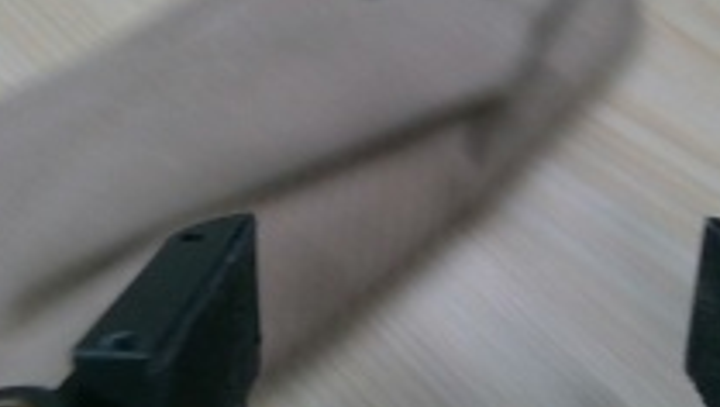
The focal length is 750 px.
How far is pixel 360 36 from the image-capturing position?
0.14 meters

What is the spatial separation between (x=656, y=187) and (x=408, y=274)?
5.2 centimetres

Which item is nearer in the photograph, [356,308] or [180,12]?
[356,308]

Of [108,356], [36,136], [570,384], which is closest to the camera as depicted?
[108,356]

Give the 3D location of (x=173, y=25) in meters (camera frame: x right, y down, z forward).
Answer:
(-0.041, -0.040, 0.171)

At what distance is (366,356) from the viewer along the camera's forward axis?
0.13m

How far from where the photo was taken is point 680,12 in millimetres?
165

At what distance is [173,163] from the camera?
13.2cm

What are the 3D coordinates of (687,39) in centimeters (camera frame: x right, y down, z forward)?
(7.2, -3.6, 16.1)

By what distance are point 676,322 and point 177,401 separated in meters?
0.10

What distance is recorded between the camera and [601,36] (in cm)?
16.2

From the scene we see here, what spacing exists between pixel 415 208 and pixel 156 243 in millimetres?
46

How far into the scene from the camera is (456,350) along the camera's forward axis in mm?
130

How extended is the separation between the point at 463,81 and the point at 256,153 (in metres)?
0.04

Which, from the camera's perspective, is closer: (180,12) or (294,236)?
(294,236)

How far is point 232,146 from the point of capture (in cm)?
13.3

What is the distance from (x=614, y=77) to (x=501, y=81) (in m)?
0.04

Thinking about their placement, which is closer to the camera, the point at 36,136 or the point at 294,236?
the point at 294,236

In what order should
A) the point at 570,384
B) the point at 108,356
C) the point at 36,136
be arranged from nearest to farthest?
the point at 108,356
the point at 570,384
the point at 36,136

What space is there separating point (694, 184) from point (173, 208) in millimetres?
98

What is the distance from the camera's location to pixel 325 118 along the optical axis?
5.32 inches

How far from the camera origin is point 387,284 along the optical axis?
0.14 m

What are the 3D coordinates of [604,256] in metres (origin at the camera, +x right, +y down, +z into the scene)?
(0.046, 0.010, 0.137)
